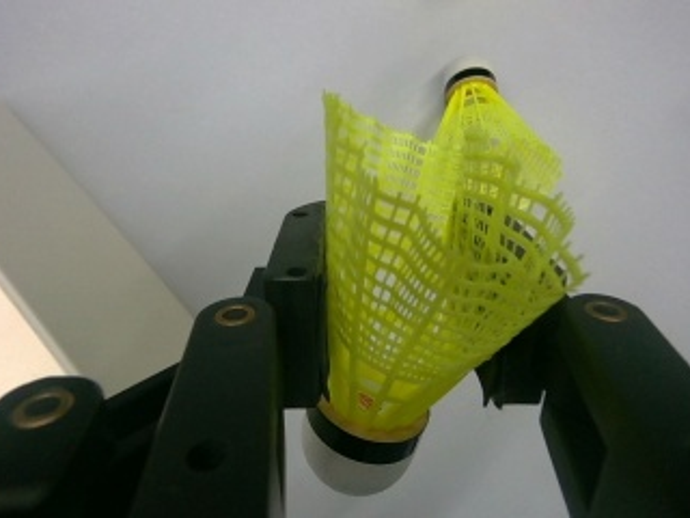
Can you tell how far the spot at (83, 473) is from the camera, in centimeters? 5.6cm
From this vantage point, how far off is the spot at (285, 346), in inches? 3.2in
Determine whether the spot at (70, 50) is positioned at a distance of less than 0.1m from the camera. no
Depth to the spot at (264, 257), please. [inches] 9.5in
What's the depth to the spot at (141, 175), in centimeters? 24.9cm
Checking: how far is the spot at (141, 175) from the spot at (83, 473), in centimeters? 21.9cm
